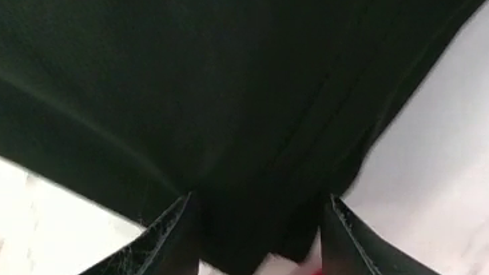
Tell me the distance from the camera to the black cloth at (154, 8). Use centimeters. Answer: About 12.8cm.
Relative to my gripper, is the black cloth at (154, 8) on the left or the right? Answer: Left.
